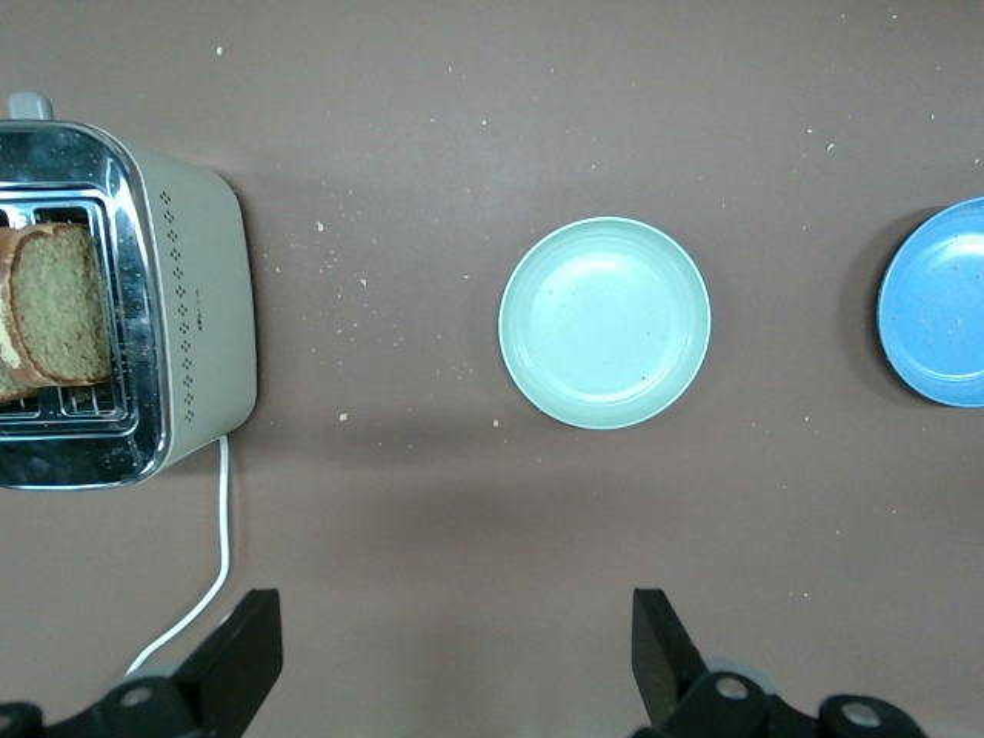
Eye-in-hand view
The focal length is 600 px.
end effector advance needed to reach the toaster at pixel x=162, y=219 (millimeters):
258
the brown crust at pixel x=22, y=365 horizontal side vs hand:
left
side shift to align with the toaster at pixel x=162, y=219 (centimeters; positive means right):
-22.2
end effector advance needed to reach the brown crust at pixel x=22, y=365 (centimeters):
19.9
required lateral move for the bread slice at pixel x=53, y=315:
left
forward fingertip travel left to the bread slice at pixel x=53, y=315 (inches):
8.4
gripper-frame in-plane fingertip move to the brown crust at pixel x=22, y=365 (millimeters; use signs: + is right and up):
[-278, 51]
